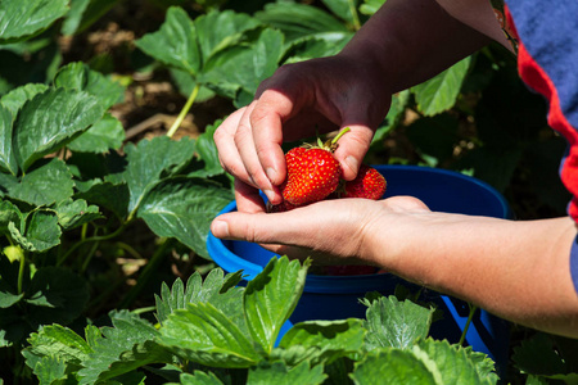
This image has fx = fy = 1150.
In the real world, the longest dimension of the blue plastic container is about 24.9 cm.
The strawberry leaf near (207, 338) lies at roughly 79.6 cm from the camera.
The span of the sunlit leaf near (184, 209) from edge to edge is 6.7 cm.
